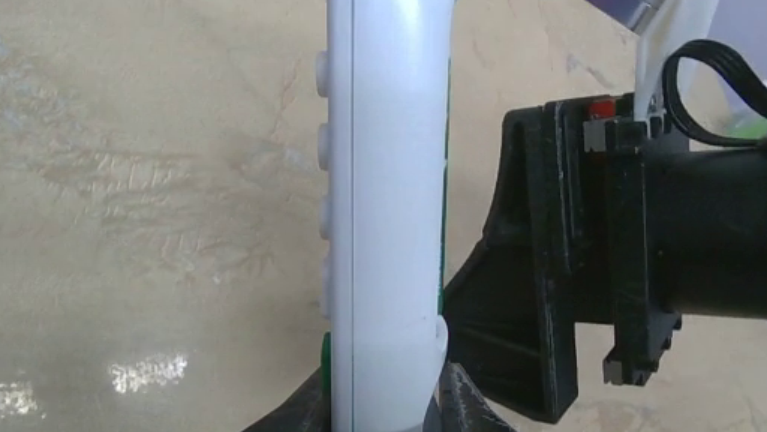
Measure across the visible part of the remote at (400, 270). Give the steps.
Physical span ≈ 1.9 cm
Edges: (326, 269), (441, 272)
Apparent span = √((441 - 326)² + (272 - 269)²) = 115 px
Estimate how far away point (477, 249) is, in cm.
19.9
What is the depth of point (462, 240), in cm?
35.5
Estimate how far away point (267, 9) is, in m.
0.316
